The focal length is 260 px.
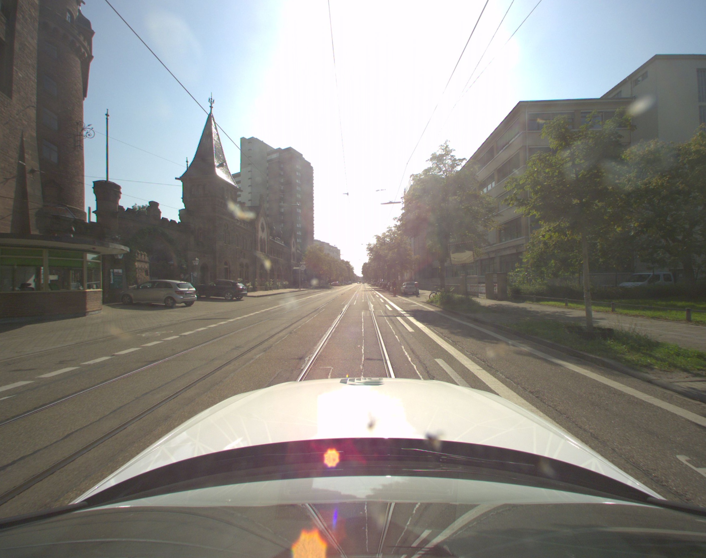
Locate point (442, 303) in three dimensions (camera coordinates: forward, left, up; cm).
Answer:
(1576, -502, -155)

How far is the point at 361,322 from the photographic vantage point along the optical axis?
9.84 metres

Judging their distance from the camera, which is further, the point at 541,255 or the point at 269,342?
the point at 541,255

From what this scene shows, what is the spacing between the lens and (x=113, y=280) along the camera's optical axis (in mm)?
16772

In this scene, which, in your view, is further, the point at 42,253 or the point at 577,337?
the point at 42,253

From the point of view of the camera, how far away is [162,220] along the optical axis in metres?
20.9

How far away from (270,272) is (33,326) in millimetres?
32856

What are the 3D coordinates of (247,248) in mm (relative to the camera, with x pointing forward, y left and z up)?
(33450, 14041, 3583)

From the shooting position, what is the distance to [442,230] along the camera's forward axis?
54.9ft

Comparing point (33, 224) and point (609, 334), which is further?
point (33, 224)

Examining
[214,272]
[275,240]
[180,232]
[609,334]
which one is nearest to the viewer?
[609,334]

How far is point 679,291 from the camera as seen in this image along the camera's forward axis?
15.5m

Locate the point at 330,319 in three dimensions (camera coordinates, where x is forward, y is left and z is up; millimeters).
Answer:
(10817, 1122, -1684)

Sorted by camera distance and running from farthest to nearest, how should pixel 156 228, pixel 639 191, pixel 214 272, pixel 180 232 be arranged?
pixel 214 272 → pixel 180 232 → pixel 156 228 → pixel 639 191

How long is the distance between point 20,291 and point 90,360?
8.37m

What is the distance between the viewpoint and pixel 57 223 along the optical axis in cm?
1437

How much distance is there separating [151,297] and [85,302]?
4.49m

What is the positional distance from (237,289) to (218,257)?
7.10 metres

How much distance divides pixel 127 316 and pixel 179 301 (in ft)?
11.9

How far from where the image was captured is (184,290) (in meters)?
16.2

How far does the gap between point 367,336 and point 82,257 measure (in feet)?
42.9

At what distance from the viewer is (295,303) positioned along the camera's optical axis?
19.4 metres

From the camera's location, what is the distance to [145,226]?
1936 centimetres
